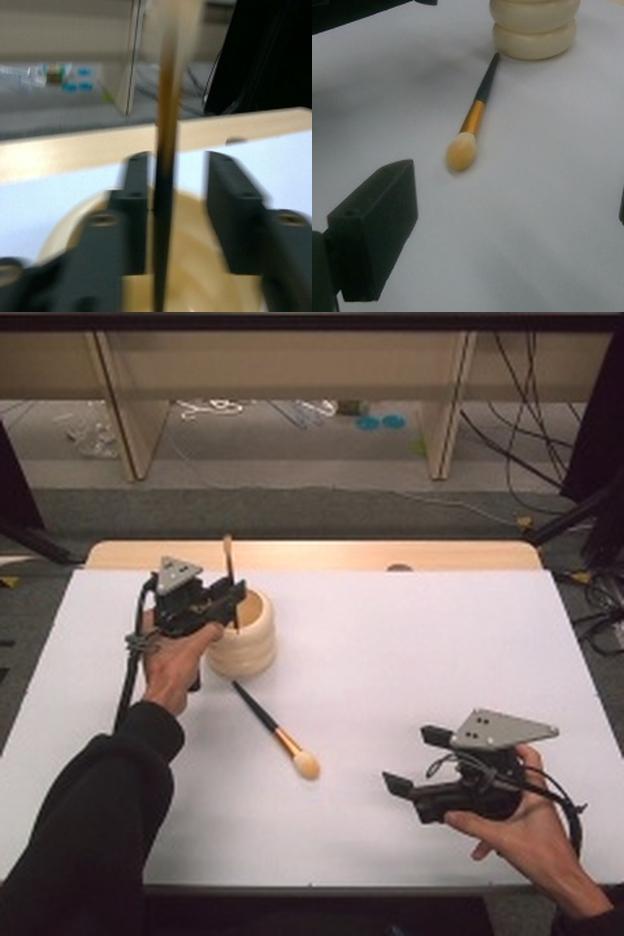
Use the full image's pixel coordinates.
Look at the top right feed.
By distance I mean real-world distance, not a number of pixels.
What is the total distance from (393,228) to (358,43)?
0.417 meters

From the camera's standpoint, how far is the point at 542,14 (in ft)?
0.936

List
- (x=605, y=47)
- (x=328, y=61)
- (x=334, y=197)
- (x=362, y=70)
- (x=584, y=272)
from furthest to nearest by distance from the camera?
(x=328, y=61), (x=362, y=70), (x=605, y=47), (x=334, y=197), (x=584, y=272)

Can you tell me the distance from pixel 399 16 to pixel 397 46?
4.40 inches

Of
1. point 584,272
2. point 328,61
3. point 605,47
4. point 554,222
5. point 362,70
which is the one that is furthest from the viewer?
point 328,61

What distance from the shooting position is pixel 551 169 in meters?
0.217

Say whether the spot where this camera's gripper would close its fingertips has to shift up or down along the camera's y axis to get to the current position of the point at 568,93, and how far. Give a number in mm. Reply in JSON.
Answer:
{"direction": "up", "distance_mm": 71}

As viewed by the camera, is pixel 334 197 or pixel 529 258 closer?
pixel 529 258

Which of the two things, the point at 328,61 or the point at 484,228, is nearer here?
the point at 484,228

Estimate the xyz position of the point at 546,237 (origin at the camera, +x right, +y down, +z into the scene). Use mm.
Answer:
(52, 53, 181)

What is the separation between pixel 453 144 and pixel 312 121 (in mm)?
171

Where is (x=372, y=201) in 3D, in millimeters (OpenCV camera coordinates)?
(-24, 12, 73)

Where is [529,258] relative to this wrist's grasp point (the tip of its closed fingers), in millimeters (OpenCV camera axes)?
(20, 57, 62)

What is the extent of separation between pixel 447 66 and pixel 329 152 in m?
0.167

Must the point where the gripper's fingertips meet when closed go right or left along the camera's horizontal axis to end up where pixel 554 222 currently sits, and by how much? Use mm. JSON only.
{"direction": "right", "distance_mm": 40}

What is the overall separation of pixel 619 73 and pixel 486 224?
8.75 inches

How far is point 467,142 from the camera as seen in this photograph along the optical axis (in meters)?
0.229

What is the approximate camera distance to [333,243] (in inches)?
2.70

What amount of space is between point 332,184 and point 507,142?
151 millimetres

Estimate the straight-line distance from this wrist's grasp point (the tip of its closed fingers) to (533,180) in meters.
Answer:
0.108

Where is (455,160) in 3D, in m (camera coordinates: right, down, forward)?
(-0.009, 0.004, 0.225)

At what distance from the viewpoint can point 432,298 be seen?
6.62 inches

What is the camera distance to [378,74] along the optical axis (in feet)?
1.174

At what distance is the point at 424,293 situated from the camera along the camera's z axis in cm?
17.1

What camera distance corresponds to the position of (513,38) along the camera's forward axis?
317 millimetres

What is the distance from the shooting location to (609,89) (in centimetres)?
27.4

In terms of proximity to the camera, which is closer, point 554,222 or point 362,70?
point 554,222
